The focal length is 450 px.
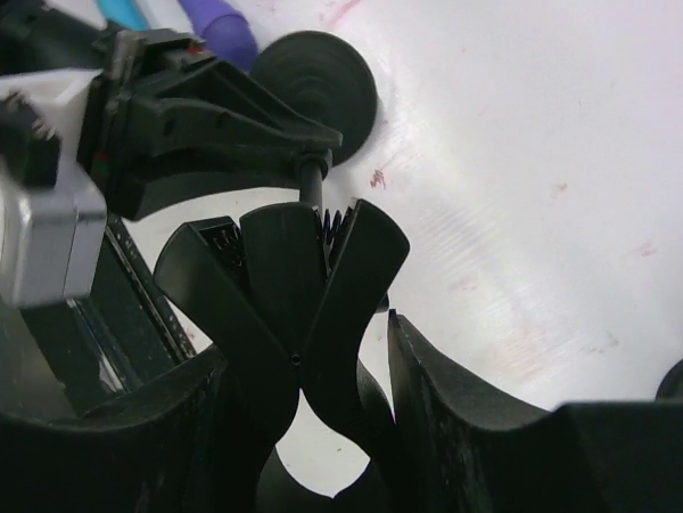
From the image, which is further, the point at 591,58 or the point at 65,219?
the point at 591,58

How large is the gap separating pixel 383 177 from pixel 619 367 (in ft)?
0.83

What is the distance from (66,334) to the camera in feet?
1.49

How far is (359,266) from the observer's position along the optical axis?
0.11 m

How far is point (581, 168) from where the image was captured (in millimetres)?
366

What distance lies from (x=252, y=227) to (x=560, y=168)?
338 mm

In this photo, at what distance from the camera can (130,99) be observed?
162 millimetres

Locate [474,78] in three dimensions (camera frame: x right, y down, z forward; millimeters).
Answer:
(113, -152, 381)

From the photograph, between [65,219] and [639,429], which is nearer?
[639,429]

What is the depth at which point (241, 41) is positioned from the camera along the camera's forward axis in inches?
15.07

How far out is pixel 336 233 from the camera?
0.371 feet

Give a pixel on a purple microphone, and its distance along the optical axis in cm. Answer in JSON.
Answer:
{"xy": [217, 17], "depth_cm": 37.5}

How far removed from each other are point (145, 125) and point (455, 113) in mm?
287

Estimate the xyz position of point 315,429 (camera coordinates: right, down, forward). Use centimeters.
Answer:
(-2.4, 15.9, 40.8)

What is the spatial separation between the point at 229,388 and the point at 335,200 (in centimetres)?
31.5

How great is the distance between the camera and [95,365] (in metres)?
0.45

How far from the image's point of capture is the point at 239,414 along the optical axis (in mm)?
105

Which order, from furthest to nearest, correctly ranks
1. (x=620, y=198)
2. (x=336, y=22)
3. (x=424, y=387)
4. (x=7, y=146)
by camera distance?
(x=336, y=22) → (x=620, y=198) → (x=7, y=146) → (x=424, y=387)
